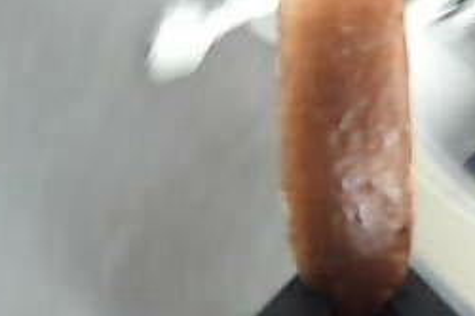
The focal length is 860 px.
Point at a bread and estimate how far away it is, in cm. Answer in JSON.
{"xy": [344, 84], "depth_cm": 11.1}
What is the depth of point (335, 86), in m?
0.111
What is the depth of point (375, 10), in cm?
11.3
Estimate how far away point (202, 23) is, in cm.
60.2
